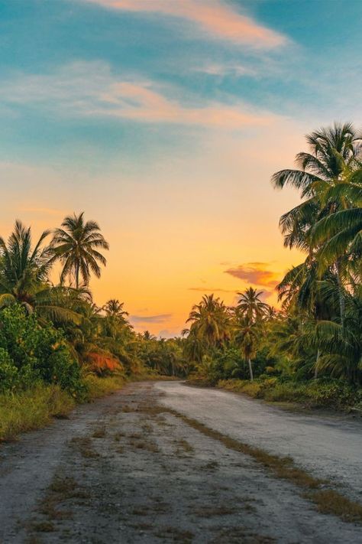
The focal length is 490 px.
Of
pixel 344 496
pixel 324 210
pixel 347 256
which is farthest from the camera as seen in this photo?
pixel 324 210

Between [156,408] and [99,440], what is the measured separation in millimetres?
10176

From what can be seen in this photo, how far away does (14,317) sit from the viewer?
744 inches

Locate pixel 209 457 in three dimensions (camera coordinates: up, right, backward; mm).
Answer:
(-3398, 524, -9062)

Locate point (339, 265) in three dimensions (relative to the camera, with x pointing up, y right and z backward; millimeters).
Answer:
(297, 7694, -24031)

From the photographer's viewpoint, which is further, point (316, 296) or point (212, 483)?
point (316, 296)

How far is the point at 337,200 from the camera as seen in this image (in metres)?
24.1

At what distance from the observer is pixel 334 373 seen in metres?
24.7

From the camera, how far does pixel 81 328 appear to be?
1266 inches

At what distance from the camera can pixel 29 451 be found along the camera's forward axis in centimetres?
966

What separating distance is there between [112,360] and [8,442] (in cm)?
2801

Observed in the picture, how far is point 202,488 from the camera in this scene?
6586 millimetres

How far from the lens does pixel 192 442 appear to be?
1108 centimetres

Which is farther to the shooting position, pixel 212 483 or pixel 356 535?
pixel 212 483

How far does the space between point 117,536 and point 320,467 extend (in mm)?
4695

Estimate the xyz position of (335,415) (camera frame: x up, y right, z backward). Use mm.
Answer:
(-5671, 6141, -19656)

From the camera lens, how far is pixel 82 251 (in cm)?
4047

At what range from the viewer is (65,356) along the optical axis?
21938mm

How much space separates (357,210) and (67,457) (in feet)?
43.7

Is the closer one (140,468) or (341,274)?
(140,468)

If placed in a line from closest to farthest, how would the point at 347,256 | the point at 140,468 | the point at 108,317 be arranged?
the point at 140,468
the point at 347,256
the point at 108,317

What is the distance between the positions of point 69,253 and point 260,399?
19311 millimetres

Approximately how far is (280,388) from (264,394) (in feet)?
6.16
